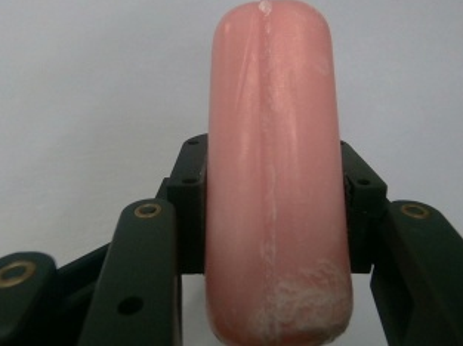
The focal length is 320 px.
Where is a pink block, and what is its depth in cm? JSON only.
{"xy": [278, 277], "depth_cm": 6.7}
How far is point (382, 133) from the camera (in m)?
0.159
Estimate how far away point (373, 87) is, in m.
0.166
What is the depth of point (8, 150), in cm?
14.2
